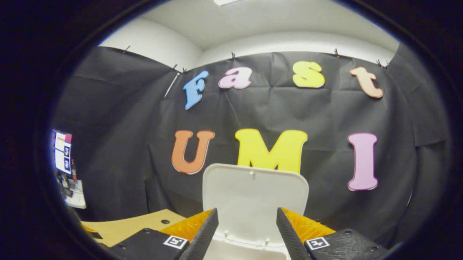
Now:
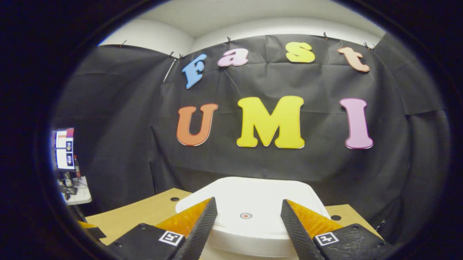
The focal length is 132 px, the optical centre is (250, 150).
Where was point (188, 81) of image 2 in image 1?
[188, 101]
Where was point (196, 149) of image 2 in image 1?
[190, 177]
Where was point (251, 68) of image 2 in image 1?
[253, 92]
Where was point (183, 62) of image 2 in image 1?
[186, 78]
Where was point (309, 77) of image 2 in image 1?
[316, 106]
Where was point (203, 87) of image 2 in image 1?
[201, 110]
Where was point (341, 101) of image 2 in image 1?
[349, 137]
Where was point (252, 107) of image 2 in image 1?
[250, 141]
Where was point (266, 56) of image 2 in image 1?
[270, 78]
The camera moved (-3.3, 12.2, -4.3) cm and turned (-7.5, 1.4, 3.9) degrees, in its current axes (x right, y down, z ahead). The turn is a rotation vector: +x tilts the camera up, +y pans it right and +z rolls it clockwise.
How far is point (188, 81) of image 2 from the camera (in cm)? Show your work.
Same point in image 1: (188, 101)
Lens distortion: too large to triangulate
Depth ≈ 80.1 cm
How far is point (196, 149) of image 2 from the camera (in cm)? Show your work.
Same point in image 1: (190, 177)
Lens distortion: too large to triangulate
Depth ≈ 75.3 cm
